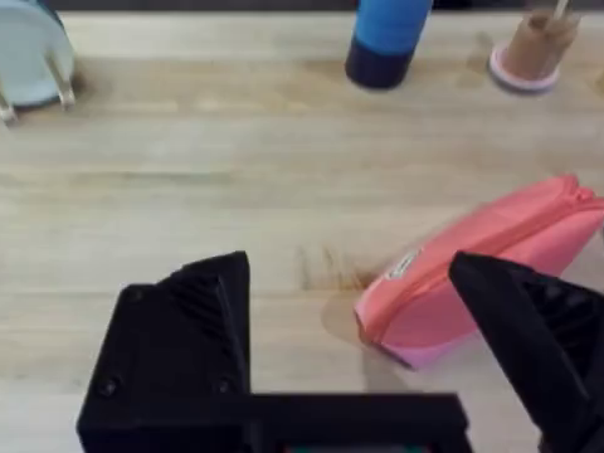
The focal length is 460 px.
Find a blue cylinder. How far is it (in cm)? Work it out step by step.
Position in the image: (391, 19)
Opposite edges: (355, 34), (414, 47)
Size in pixels = sqrt((414 - 355)**2 + (47 - 34)**2) = 60 px
True size ~ 6.6 cm
Depth = focal length * true size / size in pixels = 460 * 6.6 / 60 = 50.6 cm
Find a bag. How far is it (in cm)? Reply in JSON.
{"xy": [534, 228], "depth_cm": 36.2}
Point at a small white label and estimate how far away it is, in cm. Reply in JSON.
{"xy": [397, 271], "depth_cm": 39.0}
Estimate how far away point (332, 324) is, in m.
0.412
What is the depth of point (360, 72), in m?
0.541
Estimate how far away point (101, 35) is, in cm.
60.2
